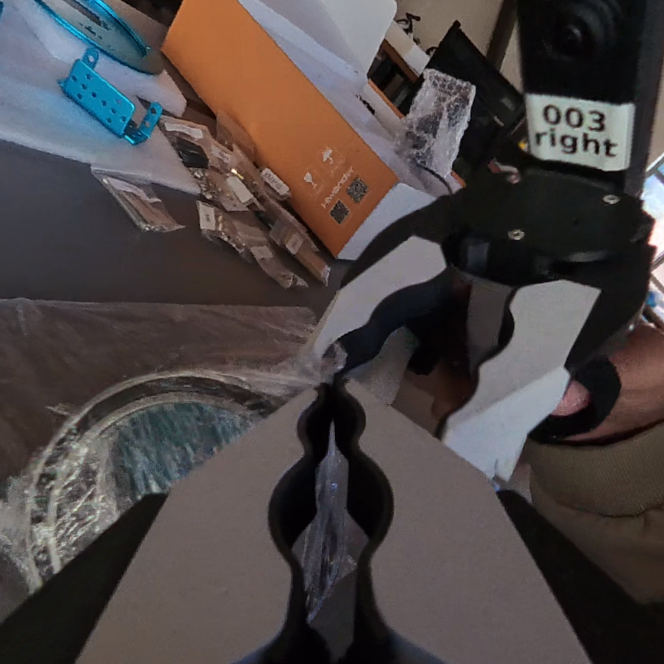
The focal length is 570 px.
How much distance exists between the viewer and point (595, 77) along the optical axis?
0.204m

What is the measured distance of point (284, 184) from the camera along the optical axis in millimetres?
547

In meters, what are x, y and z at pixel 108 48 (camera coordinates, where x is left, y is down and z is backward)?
(0.163, -0.197, -0.467)

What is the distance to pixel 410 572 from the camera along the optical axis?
0.075 meters

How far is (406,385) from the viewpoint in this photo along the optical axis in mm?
444

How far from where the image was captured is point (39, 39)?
44.0cm

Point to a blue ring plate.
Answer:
(73, 3)

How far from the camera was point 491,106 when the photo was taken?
2.337m

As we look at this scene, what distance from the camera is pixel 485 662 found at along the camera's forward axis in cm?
6.1

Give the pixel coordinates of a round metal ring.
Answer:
[132,457]

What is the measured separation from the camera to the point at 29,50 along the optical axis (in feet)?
1.382

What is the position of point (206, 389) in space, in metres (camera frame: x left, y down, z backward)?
(0.036, 0.019, -0.163)
